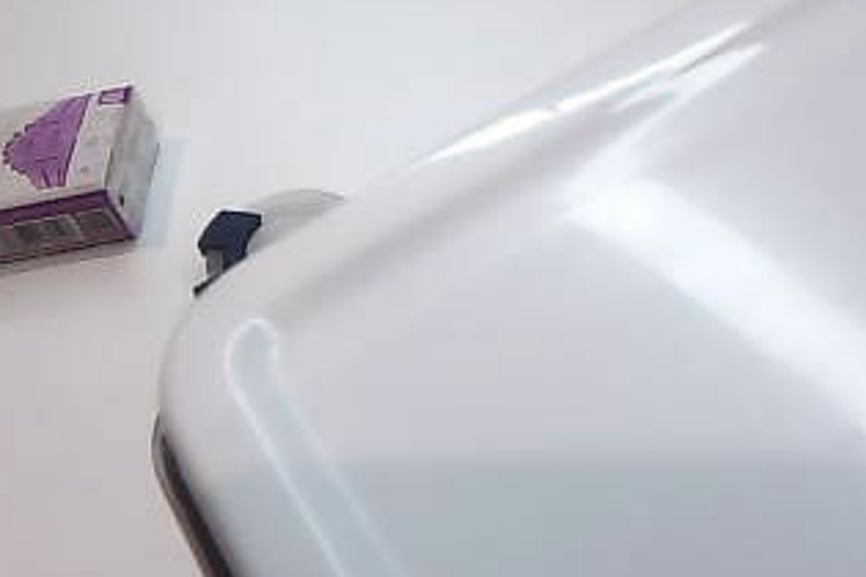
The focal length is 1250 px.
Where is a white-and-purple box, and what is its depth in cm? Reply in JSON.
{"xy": [23, 182], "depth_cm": 40.2}
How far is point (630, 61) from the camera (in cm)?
16.6
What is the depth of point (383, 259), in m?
0.152
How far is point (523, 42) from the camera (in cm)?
44.0
